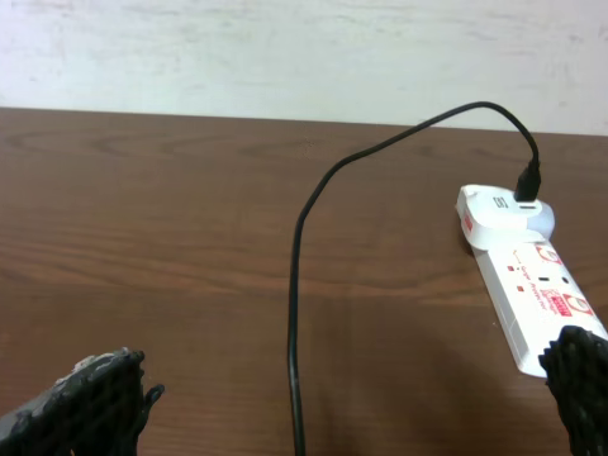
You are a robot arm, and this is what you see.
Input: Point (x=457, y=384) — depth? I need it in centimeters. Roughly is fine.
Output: Looks like 25 cm.
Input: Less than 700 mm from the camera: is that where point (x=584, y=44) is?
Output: Yes.
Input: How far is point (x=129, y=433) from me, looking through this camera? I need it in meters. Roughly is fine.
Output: That's 0.09 m.
